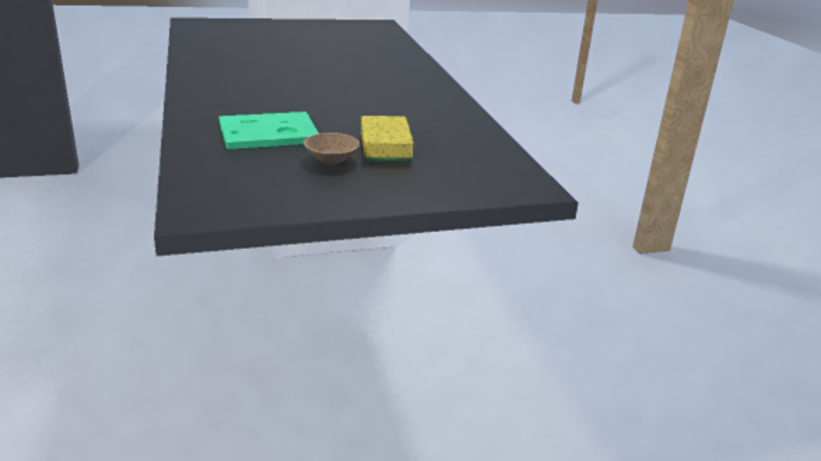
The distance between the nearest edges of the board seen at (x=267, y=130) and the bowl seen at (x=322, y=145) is 2.7 cm.
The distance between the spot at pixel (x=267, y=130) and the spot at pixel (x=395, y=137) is 20.6 cm.
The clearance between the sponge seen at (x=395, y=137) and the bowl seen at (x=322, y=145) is 0.8 cm.
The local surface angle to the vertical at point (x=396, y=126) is 90°.
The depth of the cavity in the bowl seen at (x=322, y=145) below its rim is 1.9 cm.
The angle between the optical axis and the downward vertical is 61°.
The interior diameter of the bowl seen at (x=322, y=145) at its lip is 7.3 cm.
